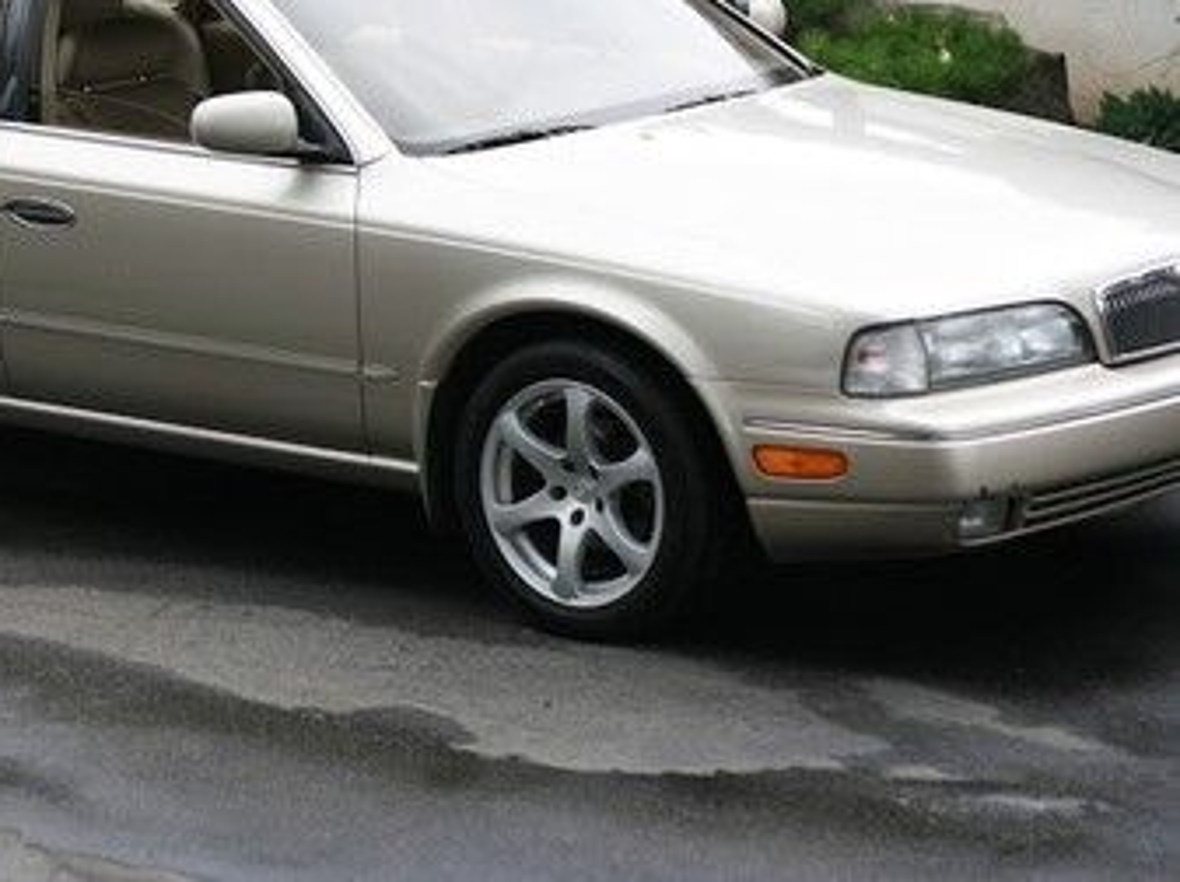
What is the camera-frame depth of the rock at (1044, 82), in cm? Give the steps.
Opposite edges: (1040, 50), (1041, 118)
True size parallel to the image plane ≈ 23.8 cm
Apparent size = √((1041 - 1040)² + (118 - 50)²) = 68 px
Focal length ≈ 3850 px
Distance from the camera = focal length × true size / apparent size = 3850 × 23.8 / 68 = 1347.5 cm
